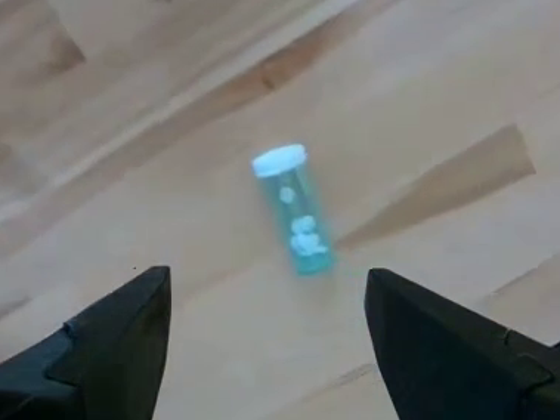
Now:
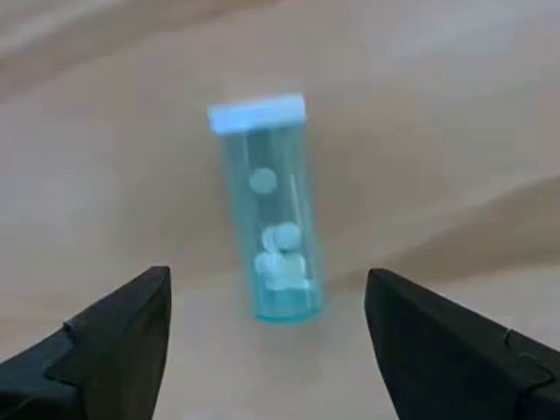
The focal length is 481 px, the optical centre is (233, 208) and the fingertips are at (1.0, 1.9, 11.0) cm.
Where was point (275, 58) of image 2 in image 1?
[282, 122]
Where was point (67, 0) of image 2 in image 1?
[151, 111]
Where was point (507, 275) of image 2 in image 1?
[438, 217]
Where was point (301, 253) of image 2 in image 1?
[316, 232]
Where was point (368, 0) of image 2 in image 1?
[330, 80]
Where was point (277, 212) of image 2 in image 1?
[298, 211]
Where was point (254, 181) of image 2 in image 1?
[282, 196]
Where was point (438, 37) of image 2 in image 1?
[374, 92]
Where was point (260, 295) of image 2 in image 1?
[296, 259]
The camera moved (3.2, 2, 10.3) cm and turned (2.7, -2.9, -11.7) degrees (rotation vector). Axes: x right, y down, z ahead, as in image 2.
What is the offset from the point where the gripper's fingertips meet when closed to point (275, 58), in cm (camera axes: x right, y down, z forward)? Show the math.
In image 1: (282, 122)
Lens distortion: small
Without the rotation = (282, 122) rotated by (-2.7, 2.9, 11.7) degrees = (320, 159)
Disparity in y = 159 - 58 = 101 px
Pixels from centre = 159 - 208 = -49 px
Depth = (focal length · move down - pixels from centre · move ahead) / disparity = (481 · 2 - (-49) · 10.3) / 101 = (962 - (-504.7)) / 101 = 1466.7 / 101 = 14.5 cm
Right of the camera = (x - centre x) · depth / focal length = (275 - 233) · 14.5 / 481 = 1.3 cm
Down from the camera = (y - centre y) · depth / focal length = (58 - 208) · 14.5 / 481 = -4.5 cm
Offset = (right, down, depth) - fingertips = (1.3, -4.5, 14.5) - (1.0, 1.9, 11.0) = (0.3, -6.4, 3.5) cm
Between the fingers? no
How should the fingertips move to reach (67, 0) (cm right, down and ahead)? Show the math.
In image 1: (151, 111)
Lens distortion: small
Without the rotation = (151, 111) rotated by (-2.7, 2.9, 11.7) degrees = (195, 123)
Disparity in x = 195 - 67 = 128 px
Pixels from centre = 195 - 233 = -38 px
Depth = (focal length · move right - pixels from centre · move ahead) / disparity = (481 · 3.2 - (-38) · 10.3) / 128 = (1539.2 - (-391.4)) / 128 = 1930.6 / 128 = 15.1 cm
Right of the camera = (x - centre x) · depth / focal length = (67 - 233) · 15.1 / 481 = -5.2 cm
Down from the camera = (y - centre y) · depth / focal length = (0 - 208) · 15.1 / 481 = -6.5 cm
Offset = (right, down, depth) - fingertips = (-5.2, -6.5, 15.1) - (1.0, 1.9, 11.0) = (-6.2, -8.4, 4.1) cm
Between the fingers? no
